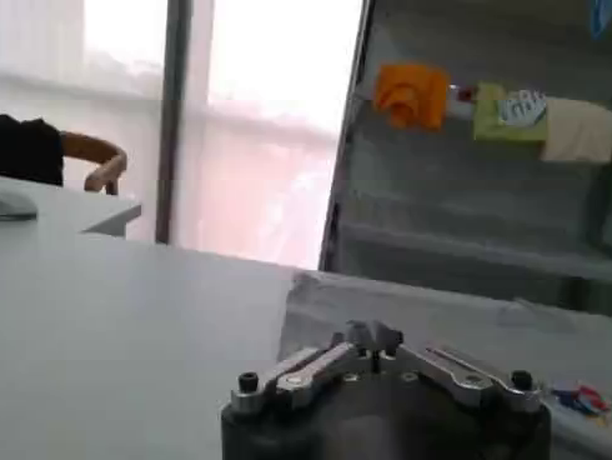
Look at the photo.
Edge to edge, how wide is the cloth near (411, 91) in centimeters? Best guess: 18.3 cm.
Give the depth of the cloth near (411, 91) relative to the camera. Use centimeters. Depth: 102.0 cm.
